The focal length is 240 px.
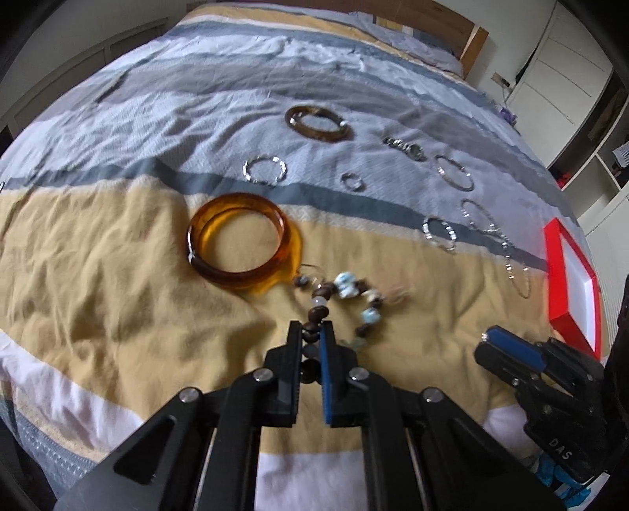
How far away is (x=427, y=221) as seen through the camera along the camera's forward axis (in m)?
0.21

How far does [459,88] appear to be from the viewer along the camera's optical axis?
71.4 centimetres

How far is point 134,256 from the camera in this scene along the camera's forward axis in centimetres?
13.4

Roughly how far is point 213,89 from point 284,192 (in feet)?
0.80

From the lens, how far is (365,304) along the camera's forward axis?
0.16 m

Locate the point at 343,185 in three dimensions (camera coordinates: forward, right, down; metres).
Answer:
(0.206, 0.029, -0.070)

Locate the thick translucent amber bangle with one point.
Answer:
[240,244]

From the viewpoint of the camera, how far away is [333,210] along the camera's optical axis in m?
0.19

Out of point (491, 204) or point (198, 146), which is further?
point (491, 204)

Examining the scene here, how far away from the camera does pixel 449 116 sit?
0.40 metres

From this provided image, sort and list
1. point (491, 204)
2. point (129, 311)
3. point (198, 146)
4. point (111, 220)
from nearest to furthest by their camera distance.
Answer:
point (129, 311) → point (111, 220) → point (198, 146) → point (491, 204)

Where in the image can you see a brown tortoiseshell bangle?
(319, 124)

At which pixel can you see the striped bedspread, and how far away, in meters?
[118,275], 0.126 meters

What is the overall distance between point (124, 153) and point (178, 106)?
0.10 metres

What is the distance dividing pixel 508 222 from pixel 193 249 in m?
0.38

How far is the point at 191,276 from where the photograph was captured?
5.55 inches

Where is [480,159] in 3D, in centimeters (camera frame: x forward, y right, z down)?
(32.1, 29.9, -18.6)

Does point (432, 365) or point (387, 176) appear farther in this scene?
point (387, 176)

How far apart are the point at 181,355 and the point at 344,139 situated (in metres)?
0.26

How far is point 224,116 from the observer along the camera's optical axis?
229 millimetres
